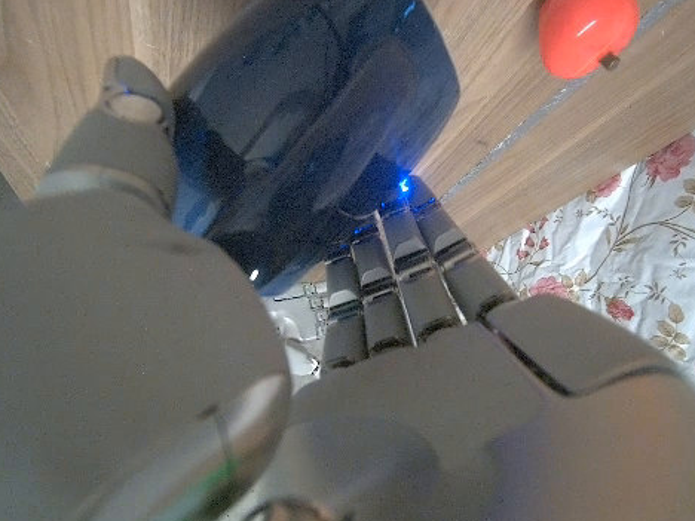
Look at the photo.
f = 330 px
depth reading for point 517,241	66.0 centimeters
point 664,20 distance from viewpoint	26.2 centimeters
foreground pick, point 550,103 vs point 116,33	point 116,33
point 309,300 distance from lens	51.4 centimeters
